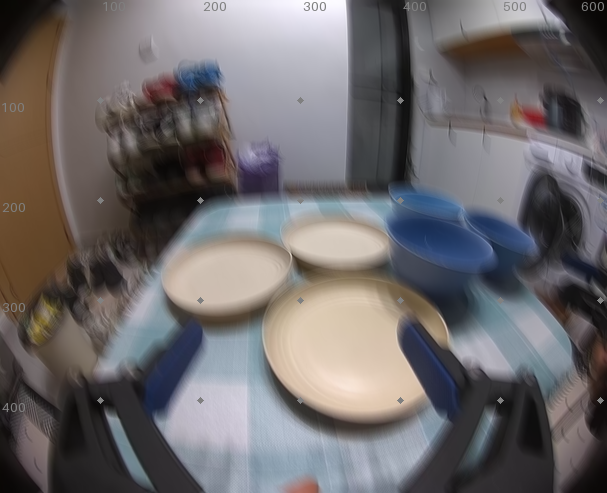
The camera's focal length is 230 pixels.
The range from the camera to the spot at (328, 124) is 114 cm.
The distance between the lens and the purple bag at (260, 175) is 94 cm.
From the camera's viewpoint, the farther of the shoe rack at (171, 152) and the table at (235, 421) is the shoe rack.
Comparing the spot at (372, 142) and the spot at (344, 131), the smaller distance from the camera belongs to the spot at (344, 131).
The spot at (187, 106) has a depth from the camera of 94 cm.
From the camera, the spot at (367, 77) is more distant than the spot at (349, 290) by 121 cm.
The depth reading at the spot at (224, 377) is 20 cm.
